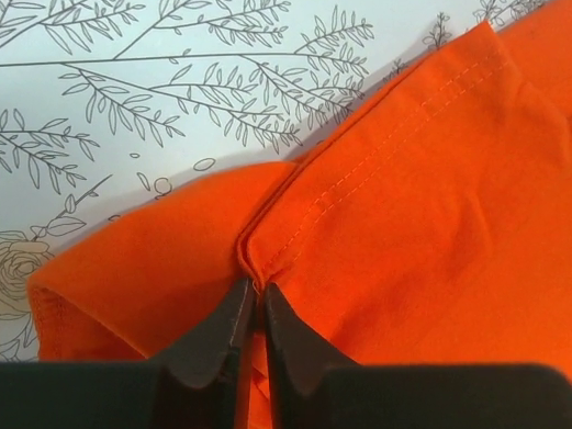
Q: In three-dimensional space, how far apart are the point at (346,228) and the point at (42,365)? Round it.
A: 14 cm
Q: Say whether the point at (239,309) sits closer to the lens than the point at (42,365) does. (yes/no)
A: no
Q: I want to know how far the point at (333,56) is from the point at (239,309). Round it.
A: 10 cm
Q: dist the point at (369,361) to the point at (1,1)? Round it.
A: 18 cm
